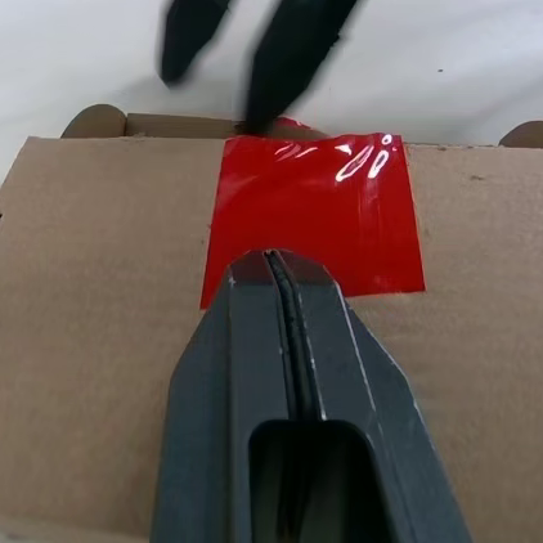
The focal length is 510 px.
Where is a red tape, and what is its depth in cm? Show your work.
Position in the image: (315, 215)
Edge pixels: (211, 224), (415, 207)
Span in pixels = √((415 − 211)² + (224 − 207)²) = 205 px
True span ≈ 4.6 cm
Depth = focal length × true span / span in pixels = 510 × 4.6 / 205 = 11.4 cm
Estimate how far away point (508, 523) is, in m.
0.078
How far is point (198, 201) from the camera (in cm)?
12.1
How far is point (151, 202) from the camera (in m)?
0.123
